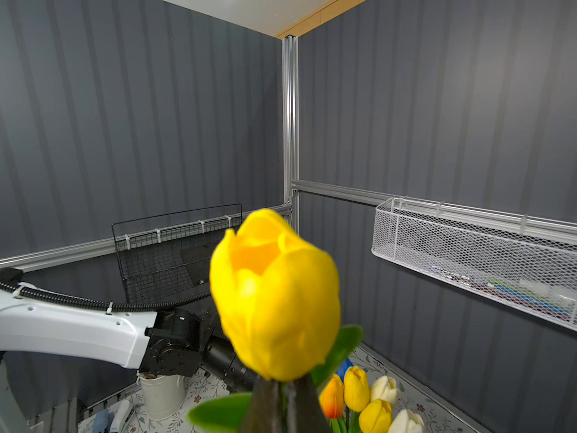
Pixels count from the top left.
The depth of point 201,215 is 76.2 centimeters.
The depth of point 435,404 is 60.5 centimeters.
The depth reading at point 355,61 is 68.0 centimeters.
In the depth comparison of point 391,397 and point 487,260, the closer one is point 391,397.
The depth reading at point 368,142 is 68.3 centimeters.
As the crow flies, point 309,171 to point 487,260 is 57.8 centimeters.
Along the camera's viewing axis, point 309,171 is 89.0 centimeters out.
